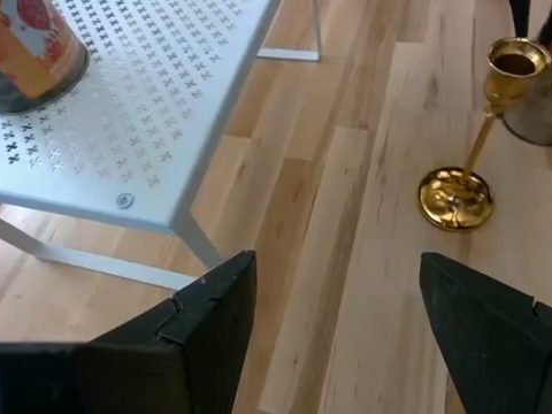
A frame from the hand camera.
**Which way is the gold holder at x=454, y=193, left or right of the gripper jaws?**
right

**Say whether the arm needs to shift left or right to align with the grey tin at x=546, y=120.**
right

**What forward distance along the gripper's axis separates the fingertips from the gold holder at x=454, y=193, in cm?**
22 cm

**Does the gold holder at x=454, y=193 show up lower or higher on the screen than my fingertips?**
higher

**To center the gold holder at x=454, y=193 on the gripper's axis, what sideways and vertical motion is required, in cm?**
12 cm to the right / 4 cm down

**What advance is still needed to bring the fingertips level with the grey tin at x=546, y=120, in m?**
0.25 m

